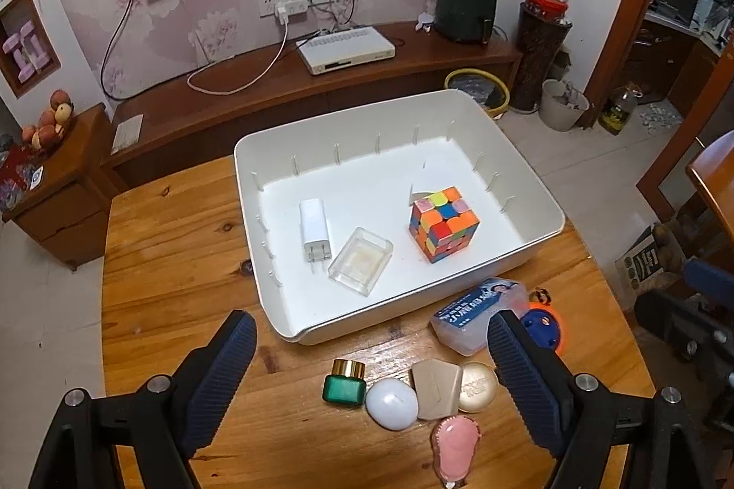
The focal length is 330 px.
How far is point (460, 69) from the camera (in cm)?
117.2
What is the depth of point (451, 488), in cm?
23.3
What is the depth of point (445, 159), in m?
0.459
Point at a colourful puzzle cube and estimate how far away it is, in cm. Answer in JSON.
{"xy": [444, 223], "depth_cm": 33.8}
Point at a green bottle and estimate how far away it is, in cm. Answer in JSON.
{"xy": [345, 384], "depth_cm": 26.9}
